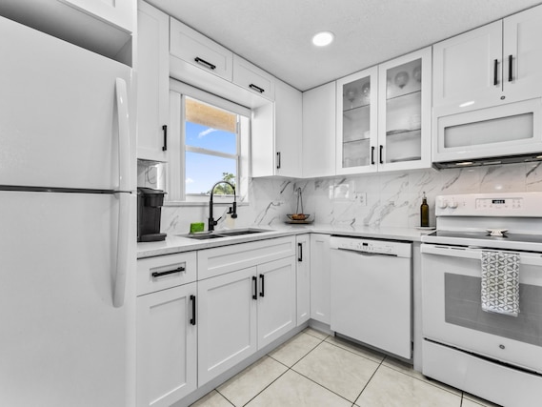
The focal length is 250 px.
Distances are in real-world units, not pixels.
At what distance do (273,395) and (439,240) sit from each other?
4.65 feet

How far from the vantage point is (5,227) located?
0.75 metres

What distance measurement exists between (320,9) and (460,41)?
1.11 m

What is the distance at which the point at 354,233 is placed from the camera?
6.66 feet

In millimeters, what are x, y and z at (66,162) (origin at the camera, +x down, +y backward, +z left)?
(-133, -841, 664)

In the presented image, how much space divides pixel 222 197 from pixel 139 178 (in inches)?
31.5

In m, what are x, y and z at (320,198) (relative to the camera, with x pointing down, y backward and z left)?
(-0.06, -2.98, -0.58)

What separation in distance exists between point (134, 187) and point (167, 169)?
1.11 m

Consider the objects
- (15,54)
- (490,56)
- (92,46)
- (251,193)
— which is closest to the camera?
(15,54)

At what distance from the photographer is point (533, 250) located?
1.32m

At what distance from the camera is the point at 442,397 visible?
4.95 feet

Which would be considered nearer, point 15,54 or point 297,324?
point 15,54

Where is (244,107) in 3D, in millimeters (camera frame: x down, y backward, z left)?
(-1003, -2656, 275)

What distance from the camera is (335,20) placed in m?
1.75

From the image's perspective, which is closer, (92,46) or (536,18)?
(92,46)

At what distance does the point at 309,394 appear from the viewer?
1567 mm

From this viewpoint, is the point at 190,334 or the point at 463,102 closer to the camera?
the point at 190,334

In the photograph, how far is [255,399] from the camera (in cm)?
152

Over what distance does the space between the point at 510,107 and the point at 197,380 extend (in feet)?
8.46

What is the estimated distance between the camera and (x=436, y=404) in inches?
57.4

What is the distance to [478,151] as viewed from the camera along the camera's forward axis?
5.72 feet

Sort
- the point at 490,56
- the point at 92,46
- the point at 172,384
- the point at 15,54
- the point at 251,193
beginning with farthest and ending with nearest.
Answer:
1. the point at 251,193
2. the point at 490,56
3. the point at 172,384
4. the point at 92,46
5. the point at 15,54

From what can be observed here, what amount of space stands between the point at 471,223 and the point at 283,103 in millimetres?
1961
